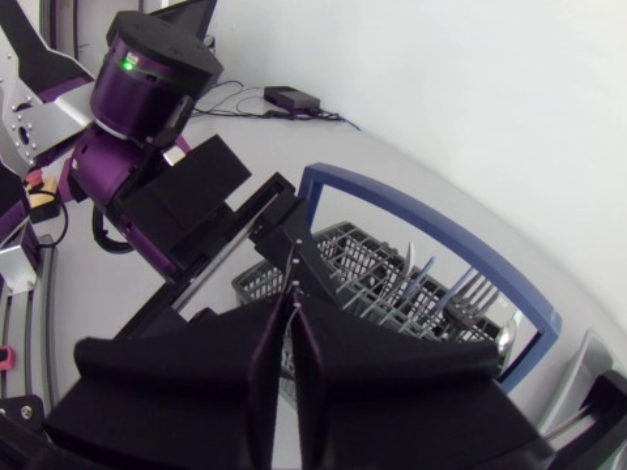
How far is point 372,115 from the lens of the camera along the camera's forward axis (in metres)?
0.908

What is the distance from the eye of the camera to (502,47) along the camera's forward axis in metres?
0.484

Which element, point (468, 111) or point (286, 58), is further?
point (286, 58)

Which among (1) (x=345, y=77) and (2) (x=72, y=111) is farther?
(1) (x=345, y=77)

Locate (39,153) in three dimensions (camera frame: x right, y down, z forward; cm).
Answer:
(-16.2, -4.7, 11.5)

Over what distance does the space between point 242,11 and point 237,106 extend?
953 millimetres

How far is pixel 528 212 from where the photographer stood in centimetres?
57.5

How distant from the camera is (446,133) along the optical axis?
71.1 cm

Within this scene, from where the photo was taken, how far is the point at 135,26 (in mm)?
107

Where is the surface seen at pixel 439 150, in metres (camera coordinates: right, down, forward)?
(0.352, -0.227, 0.747)

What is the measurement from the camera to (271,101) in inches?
43.09

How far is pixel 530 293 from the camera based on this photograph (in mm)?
134

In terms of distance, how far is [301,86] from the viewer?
1171 millimetres

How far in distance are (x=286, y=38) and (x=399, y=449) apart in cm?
145.5

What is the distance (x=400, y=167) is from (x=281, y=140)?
0.335 meters

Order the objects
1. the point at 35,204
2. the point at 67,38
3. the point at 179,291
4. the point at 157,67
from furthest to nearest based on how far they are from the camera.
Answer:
the point at 67,38
the point at 35,204
the point at 179,291
the point at 157,67

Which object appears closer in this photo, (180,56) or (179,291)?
(180,56)

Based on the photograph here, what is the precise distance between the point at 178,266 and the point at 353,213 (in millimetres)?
441

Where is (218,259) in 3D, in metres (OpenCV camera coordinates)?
(-0.055, 0.015, 0.167)

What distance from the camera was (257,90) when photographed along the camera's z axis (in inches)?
50.28

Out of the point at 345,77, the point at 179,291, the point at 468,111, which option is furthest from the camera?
the point at 345,77

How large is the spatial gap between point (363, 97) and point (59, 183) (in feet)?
3.069

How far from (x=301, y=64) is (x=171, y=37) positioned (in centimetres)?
117.5
